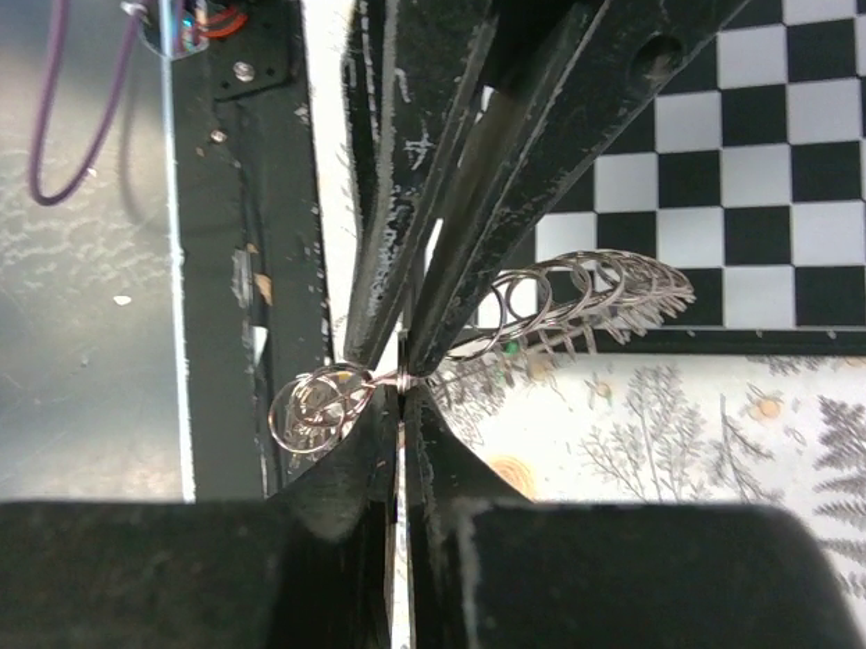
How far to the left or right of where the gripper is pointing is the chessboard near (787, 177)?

21.8 centimeters to the right.

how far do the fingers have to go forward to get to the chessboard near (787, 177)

20.0 centimeters.

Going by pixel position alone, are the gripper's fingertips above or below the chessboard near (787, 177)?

Below.

